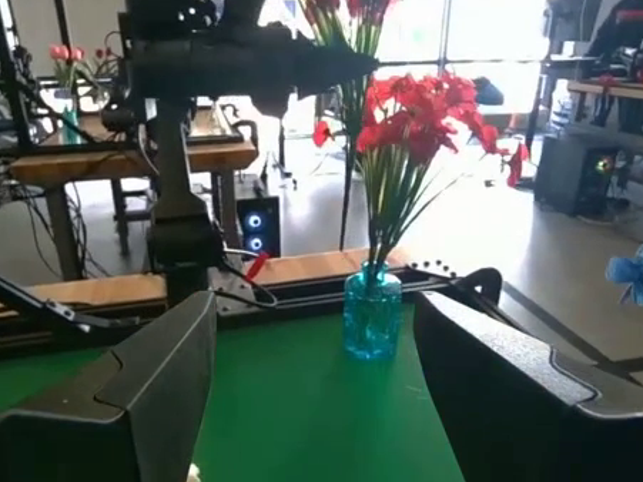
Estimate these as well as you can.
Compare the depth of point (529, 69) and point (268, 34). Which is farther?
point (529, 69)

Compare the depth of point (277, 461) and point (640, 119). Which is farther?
point (640, 119)

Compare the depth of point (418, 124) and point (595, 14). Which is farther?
point (595, 14)

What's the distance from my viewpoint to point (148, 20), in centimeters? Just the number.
37.0

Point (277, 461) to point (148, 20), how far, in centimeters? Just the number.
39.1

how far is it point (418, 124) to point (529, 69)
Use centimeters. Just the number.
429.7

